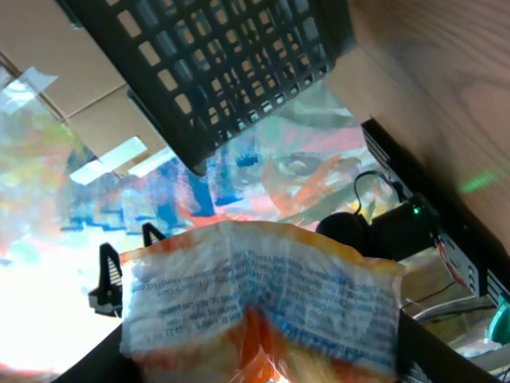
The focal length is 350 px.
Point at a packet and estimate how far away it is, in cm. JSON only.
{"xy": [258, 302], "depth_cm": 7.5}
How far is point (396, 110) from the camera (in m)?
0.45
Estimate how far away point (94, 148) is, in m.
0.89
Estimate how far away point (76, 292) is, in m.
1.15
